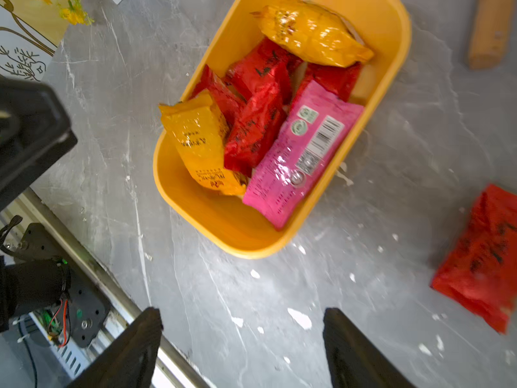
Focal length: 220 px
**If a robot that mixes up left and right were told to grab the one on the right in this view, which of the red sachet at (x=490, y=268) or the pink sachet at (x=318, y=124) would it grab?**
The pink sachet.

**Dragging the mouse pointer from the pink sachet at (x=318, y=124) to the red sachet at (x=490, y=268) in this image, which way would it move, left or right?**
Right.

**Which of the red sachet at (x=490, y=268) or the pink sachet at (x=318, y=124) leaves more empty space between itself and the bottom of the image?**
The pink sachet.

